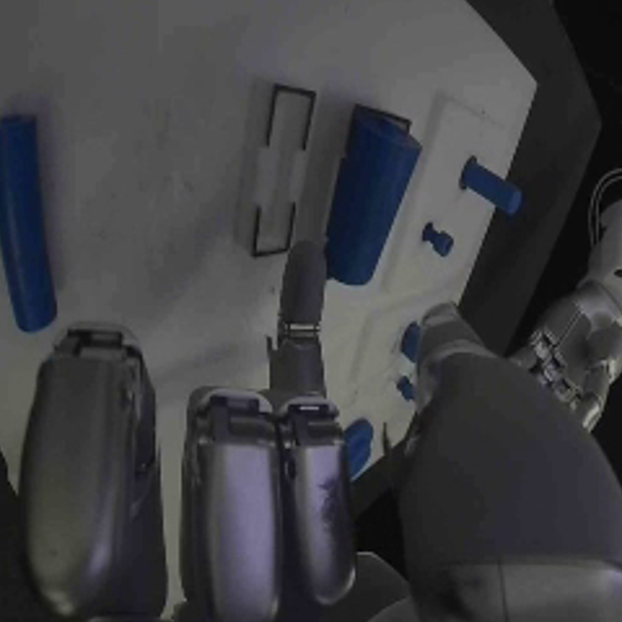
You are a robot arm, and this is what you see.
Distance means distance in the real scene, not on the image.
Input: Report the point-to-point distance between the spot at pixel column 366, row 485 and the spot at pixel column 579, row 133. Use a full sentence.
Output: The segment joining the spot at pixel column 366, row 485 and the spot at pixel column 579, row 133 has a length of 21.1 inches.
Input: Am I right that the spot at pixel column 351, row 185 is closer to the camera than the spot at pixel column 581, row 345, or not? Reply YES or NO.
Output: YES.
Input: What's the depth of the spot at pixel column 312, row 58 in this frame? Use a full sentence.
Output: The image puts the spot at pixel column 312, row 58 at a depth of 5.2 inches.
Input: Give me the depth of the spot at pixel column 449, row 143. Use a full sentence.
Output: The estimated depth of the spot at pixel column 449, row 143 from the camera is 8.1 inches.
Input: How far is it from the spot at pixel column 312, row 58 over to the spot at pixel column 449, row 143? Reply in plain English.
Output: Straight-line distance, the spot at pixel column 312, row 58 to the spot at pixel column 449, row 143: 4.5 inches.
